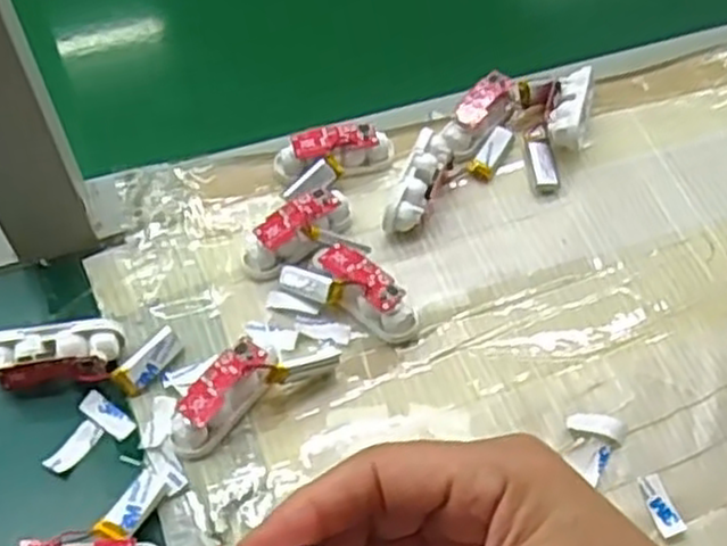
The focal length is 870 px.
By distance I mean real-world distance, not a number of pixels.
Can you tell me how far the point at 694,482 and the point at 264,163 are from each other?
0.852ft

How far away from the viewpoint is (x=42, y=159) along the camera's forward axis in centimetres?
38.2

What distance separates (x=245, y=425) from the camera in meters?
0.380

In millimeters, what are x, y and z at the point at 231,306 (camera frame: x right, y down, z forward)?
(-63, 16, 414)

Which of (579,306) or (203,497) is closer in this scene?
(203,497)

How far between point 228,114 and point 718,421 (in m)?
1.319

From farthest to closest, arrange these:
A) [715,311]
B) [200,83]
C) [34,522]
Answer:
1. [200,83]
2. [715,311]
3. [34,522]

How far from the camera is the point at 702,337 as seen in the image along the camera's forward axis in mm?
407

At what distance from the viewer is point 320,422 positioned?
0.381 metres

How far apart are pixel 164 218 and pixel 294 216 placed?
70 mm

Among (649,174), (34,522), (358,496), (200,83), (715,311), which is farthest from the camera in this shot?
(200,83)

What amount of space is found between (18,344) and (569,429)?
245 mm

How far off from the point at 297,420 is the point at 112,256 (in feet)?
0.425

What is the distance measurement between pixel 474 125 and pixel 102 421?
237mm

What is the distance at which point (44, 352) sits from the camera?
1.248 ft

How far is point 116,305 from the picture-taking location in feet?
1.359

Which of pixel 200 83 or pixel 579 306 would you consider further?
pixel 200 83

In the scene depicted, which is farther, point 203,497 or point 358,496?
point 203,497

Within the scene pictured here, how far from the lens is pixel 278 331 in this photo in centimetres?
40.3

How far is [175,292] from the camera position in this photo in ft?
1.373

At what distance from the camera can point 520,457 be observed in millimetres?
247

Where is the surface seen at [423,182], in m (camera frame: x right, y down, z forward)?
(0.030, -0.045, 0.435)

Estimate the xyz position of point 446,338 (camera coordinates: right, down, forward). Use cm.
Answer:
(3.9, 3.1, 40.6)
